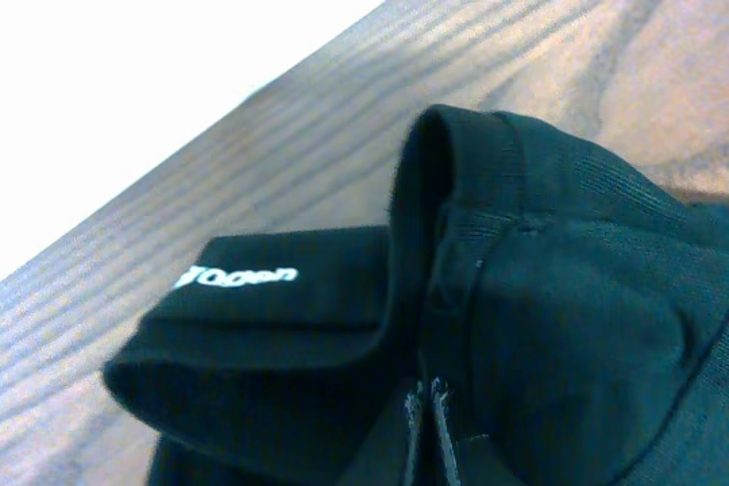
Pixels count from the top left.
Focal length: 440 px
The black cloth at column 617, row 324 — how much sideways and how much up or down to line up?
Right: 1.9 inches, up: 0.3 inches
How much left-right adjustment before the fingers are lined up with the white logo?
Left: 2.3 inches
So how far away from us is the white logo in this picture?
About 4.8 inches
Looking at the wrist camera feed, what's the up/down separation between the white logo and the gripper's pointing line?
Up: 0.4 inches
If the hand keeps moving straight where it points, how far until the fingertips are level with the black cloth at column 617, row 324?
About 0.7 inches
